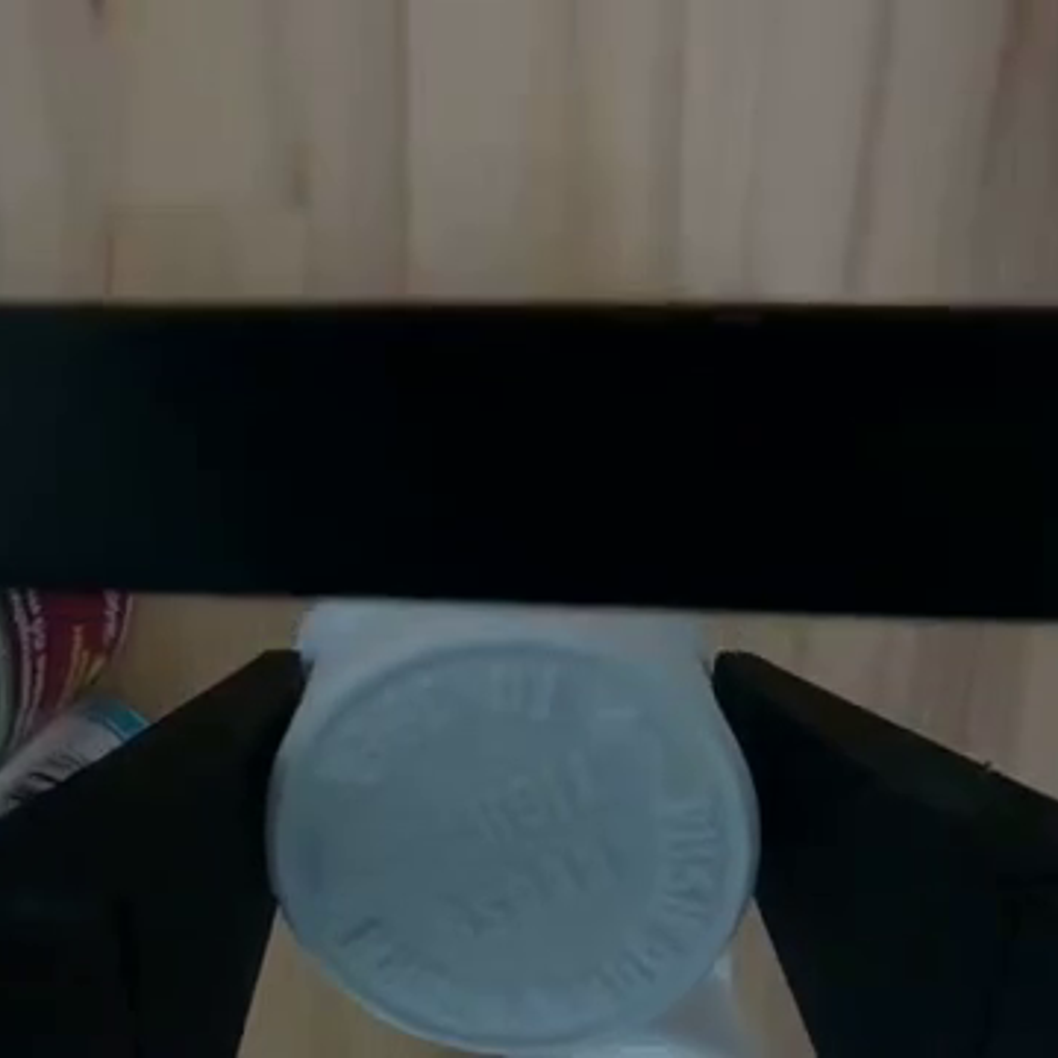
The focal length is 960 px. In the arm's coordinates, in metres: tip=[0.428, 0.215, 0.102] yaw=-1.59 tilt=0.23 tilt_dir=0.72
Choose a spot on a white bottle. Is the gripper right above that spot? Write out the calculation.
White bottle: at (504, 839)
Where the gripper would land: (525, 703)
Error right in the picture: about 0.000 m
Error up in the picture: about -0.002 m
Picture right, in the arm's axes = (cos(yaw), sin(yaw)) = (cos(-1.59), sin(-1.59)) = (-0.019, -1.000)
Picture up, in the arm's axes = (-sin(yaw), cos(yaw)) = (1.000, -0.019)
Move = error right * picture right + error up * picture up = 0.000 * (-0.019, -1.000) + (-0.002) * (1.000, -0.019) = (-0.002, 0.000) m
New position = tip + move = (0.428, 0.215) + (-0.002, 0.000) = (0.426, 0.215) m
Distance to move = sqrt((-0.002)^2 + 0.000^2) = 0.002 m
Lined up (within 0.02 m)? 0.002 < 0.02, so yes
